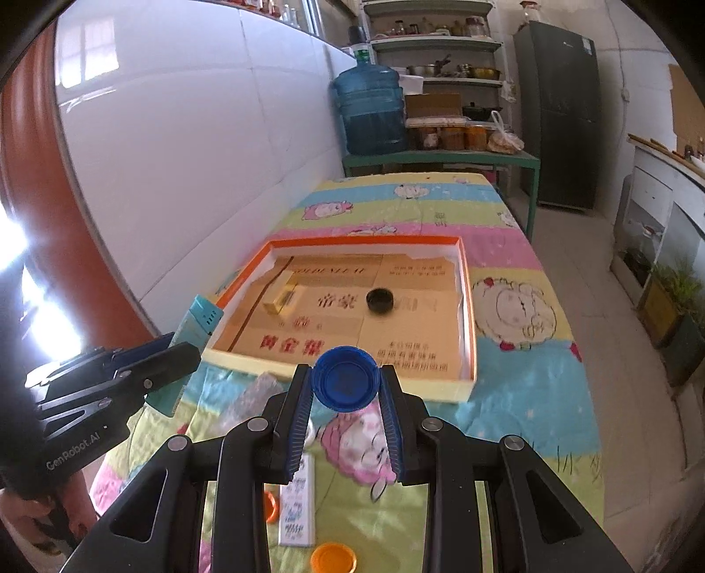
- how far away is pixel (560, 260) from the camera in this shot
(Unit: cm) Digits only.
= 111.3
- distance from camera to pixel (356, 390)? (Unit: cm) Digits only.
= 12.0
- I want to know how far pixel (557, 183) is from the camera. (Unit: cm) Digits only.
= 142.1
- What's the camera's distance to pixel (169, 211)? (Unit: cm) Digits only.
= 31.9
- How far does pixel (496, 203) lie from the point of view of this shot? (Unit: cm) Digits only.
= 50.0
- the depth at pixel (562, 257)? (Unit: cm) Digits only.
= 112.7
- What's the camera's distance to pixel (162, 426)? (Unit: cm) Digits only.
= 22.3
